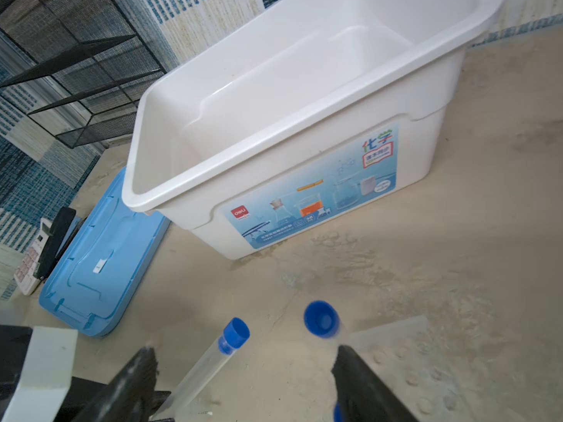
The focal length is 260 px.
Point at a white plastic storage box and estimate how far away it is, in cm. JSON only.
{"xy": [286, 128], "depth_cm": 19.5}
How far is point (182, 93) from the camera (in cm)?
38.3
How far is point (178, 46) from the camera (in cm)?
54.0
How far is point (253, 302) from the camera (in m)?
0.32
